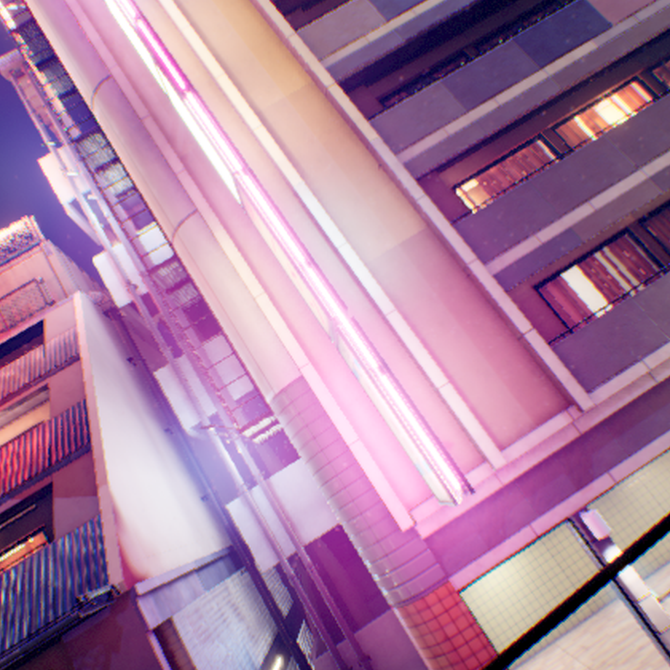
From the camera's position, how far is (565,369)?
9.79 meters

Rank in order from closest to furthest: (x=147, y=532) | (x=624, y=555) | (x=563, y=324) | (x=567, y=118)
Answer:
1. (x=624, y=555)
2. (x=147, y=532)
3. (x=563, y=324)
4. (x=567, y=118)

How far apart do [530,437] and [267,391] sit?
202 inches

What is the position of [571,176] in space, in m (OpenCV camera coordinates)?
(4.93, -3.30, 11.20)

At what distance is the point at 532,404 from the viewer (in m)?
9.92

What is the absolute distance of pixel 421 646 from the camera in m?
9.04

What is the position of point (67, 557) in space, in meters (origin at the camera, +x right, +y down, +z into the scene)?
(-5.01, 4.17, 9.09)

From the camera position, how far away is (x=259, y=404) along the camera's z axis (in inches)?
721

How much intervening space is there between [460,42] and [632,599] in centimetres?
1343

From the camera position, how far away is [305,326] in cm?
1050

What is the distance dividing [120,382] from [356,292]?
27.2 ft

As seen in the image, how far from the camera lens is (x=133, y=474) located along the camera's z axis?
11.5 meters

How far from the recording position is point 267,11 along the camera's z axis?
41.4ft

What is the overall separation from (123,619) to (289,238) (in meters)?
7.11

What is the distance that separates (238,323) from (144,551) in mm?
4922

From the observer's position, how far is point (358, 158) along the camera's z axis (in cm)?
1168

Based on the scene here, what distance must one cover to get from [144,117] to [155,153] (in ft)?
2.82

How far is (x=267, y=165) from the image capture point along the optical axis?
38.4ft

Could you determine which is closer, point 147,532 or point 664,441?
point 664,441

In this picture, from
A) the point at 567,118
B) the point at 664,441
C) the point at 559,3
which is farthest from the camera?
the point at 559,3

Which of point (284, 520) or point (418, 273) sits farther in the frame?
point (284, 520)

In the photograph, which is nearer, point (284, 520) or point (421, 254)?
point (421, 254)

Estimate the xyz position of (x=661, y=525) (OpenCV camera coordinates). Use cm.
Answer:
(103, 61, 166)
